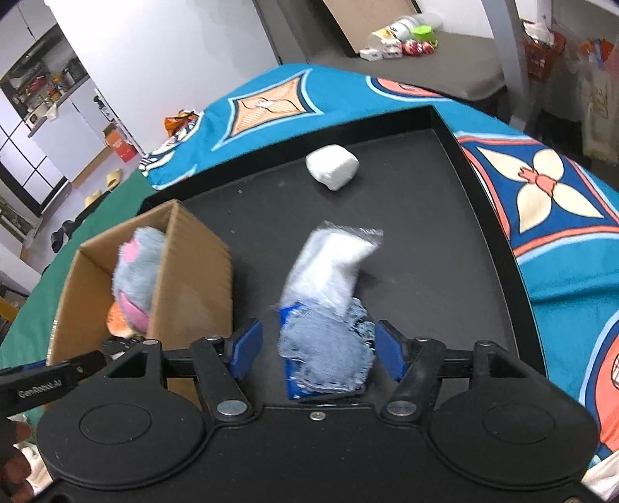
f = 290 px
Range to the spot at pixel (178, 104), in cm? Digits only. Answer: 121
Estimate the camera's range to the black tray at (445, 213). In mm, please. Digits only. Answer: 234
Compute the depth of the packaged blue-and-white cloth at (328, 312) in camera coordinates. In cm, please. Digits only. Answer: 18
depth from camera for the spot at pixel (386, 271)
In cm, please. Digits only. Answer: 22
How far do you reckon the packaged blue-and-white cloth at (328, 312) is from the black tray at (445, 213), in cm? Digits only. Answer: 14
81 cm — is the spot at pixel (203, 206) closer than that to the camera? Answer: yes
